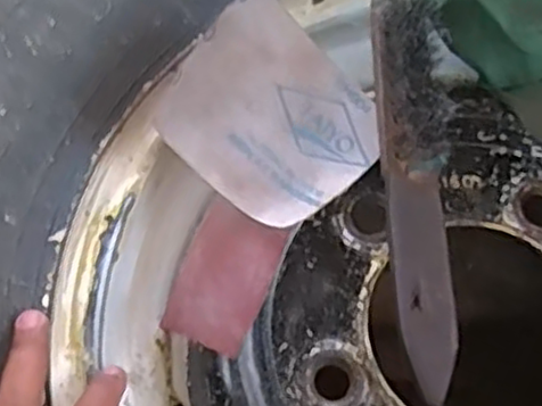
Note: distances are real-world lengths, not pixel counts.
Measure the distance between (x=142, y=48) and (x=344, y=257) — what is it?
167mm

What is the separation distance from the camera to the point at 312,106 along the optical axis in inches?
17.80

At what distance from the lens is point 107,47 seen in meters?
0.444

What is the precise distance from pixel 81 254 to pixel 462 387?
32.1 centimetres

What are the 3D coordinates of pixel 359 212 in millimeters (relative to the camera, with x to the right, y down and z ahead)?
(51, 5, 455)

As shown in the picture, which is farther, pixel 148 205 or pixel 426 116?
pixel 148 205

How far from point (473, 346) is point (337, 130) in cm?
24.0

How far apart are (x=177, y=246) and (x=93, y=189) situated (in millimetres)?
64

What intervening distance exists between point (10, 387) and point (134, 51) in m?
0.197

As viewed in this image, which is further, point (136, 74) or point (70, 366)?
point (136, 74)

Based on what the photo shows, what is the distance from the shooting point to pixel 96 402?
0.384 metres

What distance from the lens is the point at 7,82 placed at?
0.424 metres

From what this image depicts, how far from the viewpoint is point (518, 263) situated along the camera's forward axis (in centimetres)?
59.5

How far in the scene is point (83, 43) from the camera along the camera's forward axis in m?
0.439

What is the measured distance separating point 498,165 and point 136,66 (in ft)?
0.722

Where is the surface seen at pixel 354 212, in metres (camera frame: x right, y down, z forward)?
(0.048, 0.005, 0.455)

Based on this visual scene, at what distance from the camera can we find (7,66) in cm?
42.7

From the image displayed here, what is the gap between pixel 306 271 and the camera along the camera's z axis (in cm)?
44.4

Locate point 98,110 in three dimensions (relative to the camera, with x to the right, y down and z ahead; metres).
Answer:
(-0.097, -0.052, 0.439)

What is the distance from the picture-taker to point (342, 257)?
447mm
